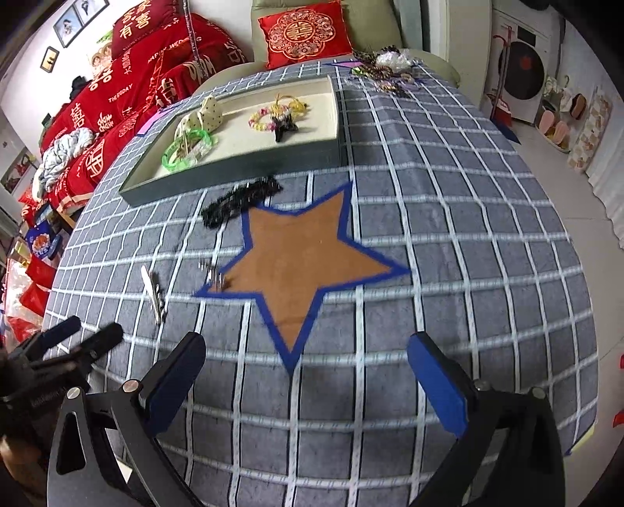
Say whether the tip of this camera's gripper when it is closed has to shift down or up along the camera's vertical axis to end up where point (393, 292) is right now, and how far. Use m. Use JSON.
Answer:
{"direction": "up", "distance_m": 0.019}

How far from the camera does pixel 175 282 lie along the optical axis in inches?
7.55

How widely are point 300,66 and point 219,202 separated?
18.59 inches

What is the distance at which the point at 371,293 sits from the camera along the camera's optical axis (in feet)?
0.509

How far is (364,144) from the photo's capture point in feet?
0.755

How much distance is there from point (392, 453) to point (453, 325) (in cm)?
9.1

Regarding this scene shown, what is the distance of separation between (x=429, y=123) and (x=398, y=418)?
1.045 feet

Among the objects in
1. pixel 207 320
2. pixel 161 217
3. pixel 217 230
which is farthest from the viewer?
pixel 161 217

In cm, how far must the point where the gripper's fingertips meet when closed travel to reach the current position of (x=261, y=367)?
4.6

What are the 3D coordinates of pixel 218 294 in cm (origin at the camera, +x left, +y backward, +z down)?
(6.8, -17.8, 2.2)

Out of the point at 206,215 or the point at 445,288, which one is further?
the point at 206,215

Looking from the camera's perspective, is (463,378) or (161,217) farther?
(161,217)

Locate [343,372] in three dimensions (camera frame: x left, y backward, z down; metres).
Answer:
(-0.023, -0.135, 0.065)

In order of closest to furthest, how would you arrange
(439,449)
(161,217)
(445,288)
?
(439,449), (445,288), (161,217)

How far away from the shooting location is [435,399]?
0.073 metres

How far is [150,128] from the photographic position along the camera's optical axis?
44.0 centimetres

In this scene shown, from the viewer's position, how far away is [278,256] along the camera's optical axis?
183 millimetres

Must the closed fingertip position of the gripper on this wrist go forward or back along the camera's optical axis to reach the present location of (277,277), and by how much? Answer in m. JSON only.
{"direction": "forward", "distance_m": 0.046}

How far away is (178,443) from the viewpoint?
12.6 centimetres

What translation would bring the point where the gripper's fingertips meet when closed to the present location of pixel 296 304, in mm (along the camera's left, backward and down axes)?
(8, -34, -11)

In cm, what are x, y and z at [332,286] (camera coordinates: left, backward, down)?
(-1.8, -16.3, 1.4)

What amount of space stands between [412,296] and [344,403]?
0.081 metres

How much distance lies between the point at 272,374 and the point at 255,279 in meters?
0.072

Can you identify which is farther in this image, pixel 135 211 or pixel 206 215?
pixel 135 211

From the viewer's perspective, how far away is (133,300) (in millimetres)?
194

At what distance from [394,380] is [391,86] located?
41.6 cm

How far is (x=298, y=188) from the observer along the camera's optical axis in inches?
8.45
